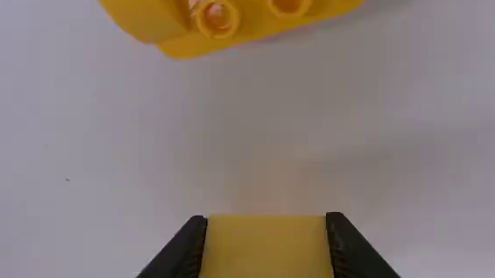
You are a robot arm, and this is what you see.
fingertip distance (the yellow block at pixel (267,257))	1.2 centimeters
